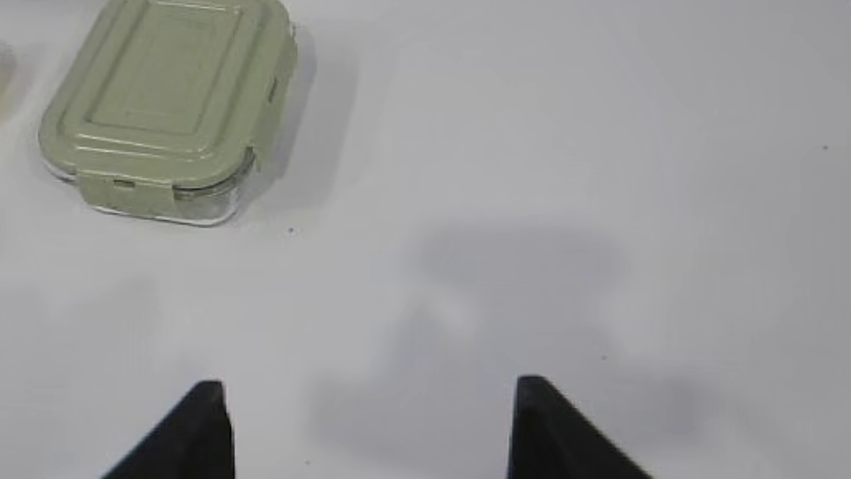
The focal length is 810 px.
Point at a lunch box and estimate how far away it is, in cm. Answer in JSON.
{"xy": [172, 96], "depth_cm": 40.1}
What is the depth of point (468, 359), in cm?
38.1
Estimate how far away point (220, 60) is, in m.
0.416
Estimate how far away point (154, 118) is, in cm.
39.3
